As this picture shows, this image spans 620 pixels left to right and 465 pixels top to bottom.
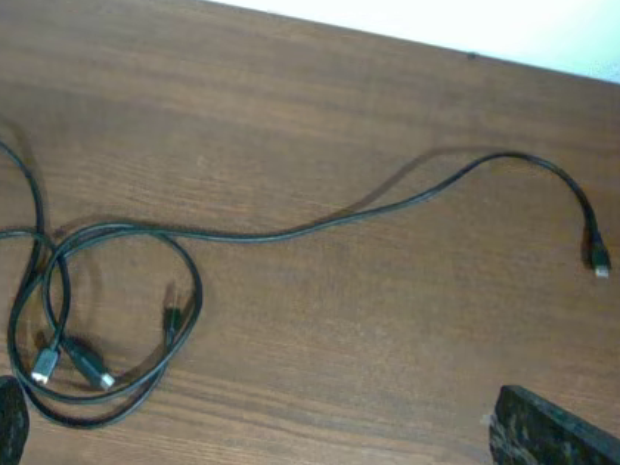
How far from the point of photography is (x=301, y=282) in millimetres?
419

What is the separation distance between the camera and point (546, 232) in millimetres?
489

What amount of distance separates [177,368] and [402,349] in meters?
0.187

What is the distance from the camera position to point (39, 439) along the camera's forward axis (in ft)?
1.095

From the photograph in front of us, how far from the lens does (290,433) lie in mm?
372

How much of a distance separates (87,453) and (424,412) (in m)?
0.263

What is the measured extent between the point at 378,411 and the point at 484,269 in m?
0.166

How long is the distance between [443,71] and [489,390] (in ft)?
1.094

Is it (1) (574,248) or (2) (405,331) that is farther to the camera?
(1) (574,248)

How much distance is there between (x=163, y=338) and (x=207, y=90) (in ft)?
0.814

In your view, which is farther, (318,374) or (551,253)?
(551,253)

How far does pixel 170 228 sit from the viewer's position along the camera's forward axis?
1.357 ft

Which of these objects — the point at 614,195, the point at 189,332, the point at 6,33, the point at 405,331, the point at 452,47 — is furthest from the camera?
the point at 452,47

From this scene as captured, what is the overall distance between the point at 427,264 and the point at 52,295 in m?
0.326

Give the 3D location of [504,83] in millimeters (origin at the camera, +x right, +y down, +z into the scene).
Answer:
(214, -166, 552)

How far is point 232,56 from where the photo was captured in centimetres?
49.5

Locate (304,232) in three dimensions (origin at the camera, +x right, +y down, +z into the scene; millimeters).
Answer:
(-6, 0, 434)

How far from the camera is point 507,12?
507 mm

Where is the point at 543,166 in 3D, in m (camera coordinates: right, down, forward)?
(0.240, -0.069, 0.518)

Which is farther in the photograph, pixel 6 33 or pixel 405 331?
pixel 6 33

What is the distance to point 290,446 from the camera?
0.368 m

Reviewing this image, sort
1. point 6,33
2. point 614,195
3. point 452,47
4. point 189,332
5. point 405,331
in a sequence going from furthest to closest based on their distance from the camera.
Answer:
point 452,47
point 614,195
point 6,33
point 405,331
point 189,332

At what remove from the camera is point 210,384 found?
37.3 cm
